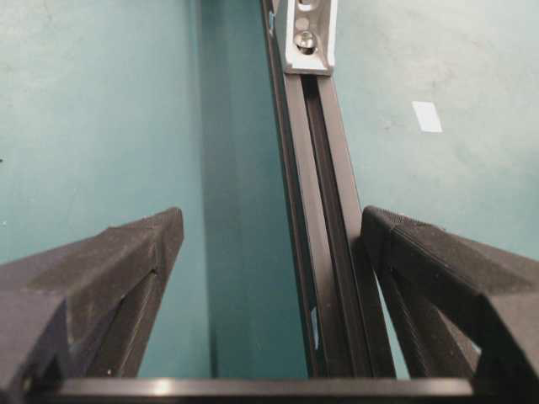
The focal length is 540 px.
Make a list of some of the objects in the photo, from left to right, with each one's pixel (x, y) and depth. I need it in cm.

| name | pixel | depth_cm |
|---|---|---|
| silver metal bracket | [305, 30] | 20.4 |
| dark aluminum extrusion bar | [344, 332] | 14.4 |
| white paper piece | [427, 114] | 25.1 |

